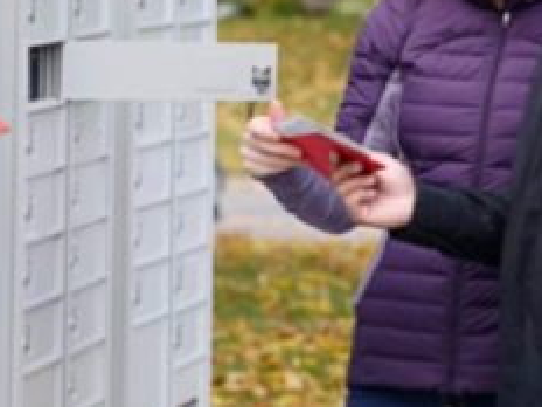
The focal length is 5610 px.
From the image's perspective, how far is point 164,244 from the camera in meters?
11.1

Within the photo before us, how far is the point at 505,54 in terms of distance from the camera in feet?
30.2

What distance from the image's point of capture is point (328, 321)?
2282cm

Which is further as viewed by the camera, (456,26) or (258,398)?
(258,398)

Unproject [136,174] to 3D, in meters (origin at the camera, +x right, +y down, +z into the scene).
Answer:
(-0.26, -0.06, 10.74)

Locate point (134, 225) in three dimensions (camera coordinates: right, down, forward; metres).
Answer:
(-0.26, 0.04, 10.76)

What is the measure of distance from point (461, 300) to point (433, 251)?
0.10 m

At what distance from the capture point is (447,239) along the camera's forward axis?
28.9 ft

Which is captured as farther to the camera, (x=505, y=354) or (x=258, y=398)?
(x=258, y=398)

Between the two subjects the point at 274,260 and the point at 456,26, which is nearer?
the point at 456,26

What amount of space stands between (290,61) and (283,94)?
5.55 meters

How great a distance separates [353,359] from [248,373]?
10.5 metres

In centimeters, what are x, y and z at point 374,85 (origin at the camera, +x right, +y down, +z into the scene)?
(18, -20, 947)

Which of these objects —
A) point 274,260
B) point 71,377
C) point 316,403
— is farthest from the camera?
point 274,260

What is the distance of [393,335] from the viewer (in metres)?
9.39

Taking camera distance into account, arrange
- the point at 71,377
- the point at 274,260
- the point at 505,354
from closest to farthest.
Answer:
the point at 505,354 → the point at 71,377 → the point at 274,260

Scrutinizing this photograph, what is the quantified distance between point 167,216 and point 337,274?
48.6 ft

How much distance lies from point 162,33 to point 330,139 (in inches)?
92.4

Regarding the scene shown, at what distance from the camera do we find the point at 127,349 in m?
10.8

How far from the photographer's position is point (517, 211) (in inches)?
322

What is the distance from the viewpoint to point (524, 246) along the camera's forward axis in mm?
8125

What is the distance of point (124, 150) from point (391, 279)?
4.15 ft

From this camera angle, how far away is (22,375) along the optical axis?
972 centimetres
